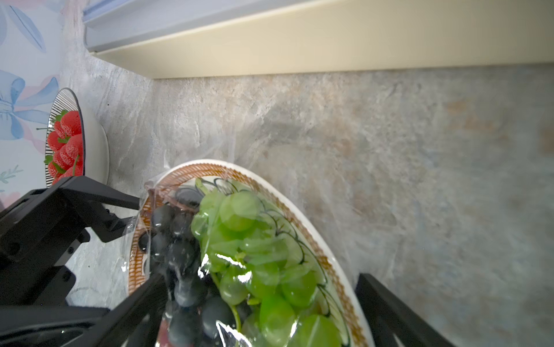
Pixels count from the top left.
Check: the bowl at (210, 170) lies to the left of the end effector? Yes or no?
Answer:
Yes.
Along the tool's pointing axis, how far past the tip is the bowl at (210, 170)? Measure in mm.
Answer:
45 millimetres.
